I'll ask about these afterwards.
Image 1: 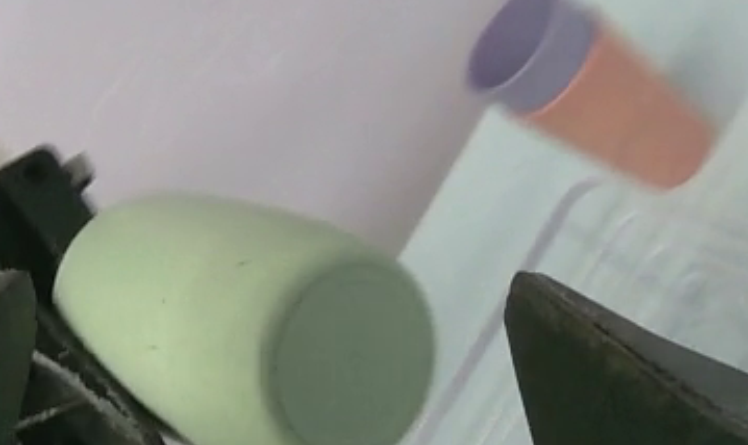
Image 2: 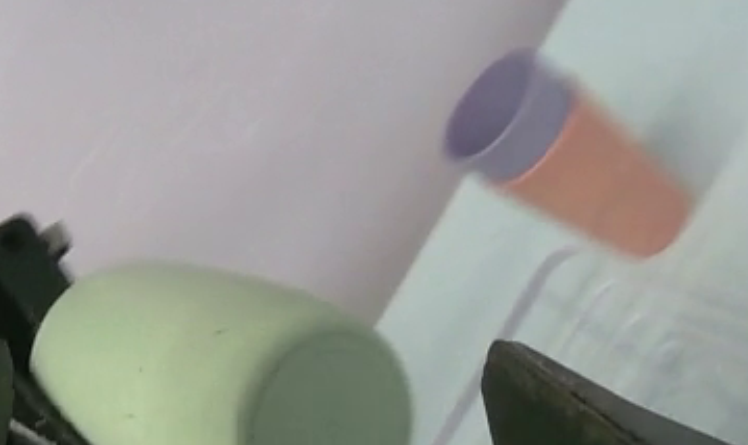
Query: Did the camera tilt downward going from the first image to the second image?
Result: No
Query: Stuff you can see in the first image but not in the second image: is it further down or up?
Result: Down
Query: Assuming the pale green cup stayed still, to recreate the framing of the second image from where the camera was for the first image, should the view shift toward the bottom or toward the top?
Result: Toward the top
